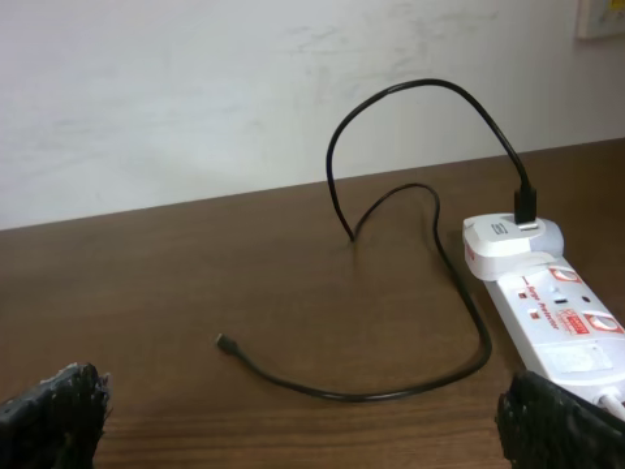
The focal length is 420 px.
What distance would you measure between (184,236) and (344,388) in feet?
1.097

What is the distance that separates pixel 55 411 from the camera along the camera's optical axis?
7.6cm

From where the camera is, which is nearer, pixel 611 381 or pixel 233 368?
pixel 611 381

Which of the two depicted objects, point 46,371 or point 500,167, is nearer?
point 46,371

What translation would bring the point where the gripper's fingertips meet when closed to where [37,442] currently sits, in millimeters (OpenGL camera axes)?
(-46, -1, 23)

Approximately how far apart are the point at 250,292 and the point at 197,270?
0.086 metres

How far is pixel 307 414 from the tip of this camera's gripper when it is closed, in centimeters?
21.5

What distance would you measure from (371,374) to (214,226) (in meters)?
0.332

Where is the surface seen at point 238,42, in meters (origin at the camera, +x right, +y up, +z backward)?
(-0.096, 0.249, -0.544)

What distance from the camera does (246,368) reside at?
33.8cm

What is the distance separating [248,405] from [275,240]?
23.5 centimetres

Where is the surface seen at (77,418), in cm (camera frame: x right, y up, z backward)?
(-4.7, -3.7, -8.4)

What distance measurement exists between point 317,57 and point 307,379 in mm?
415

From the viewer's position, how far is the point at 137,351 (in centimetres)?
37.5

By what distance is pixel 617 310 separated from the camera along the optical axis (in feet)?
1.078

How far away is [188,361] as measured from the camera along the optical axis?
35.3cm

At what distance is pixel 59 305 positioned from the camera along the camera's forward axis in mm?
459

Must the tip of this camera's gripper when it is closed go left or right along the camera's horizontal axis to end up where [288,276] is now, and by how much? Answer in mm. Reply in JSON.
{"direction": "left", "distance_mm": 24}

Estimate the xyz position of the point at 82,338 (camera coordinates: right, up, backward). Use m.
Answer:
(-0.221, -0.100, -0.402)

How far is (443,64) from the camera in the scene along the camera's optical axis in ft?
1.835

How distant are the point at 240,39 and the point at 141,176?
25.0cm

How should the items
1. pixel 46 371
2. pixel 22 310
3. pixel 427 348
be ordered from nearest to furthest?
1. pixel 427 348
2. pixel 46 371
3. pixel 22 310

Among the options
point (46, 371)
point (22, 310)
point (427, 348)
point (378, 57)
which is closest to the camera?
point (427, 348)

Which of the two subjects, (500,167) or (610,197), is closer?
(610,197)

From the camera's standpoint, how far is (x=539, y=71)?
56.4cm

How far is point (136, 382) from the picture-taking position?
34.2 cm

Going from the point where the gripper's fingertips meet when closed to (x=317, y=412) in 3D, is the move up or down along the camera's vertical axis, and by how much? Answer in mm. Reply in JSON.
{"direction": "down", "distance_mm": 88}
